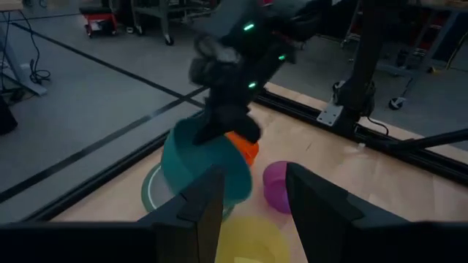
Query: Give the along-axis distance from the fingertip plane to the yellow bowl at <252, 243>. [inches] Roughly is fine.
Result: 9 in
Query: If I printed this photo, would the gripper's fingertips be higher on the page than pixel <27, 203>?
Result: yes
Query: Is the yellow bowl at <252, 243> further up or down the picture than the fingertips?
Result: down
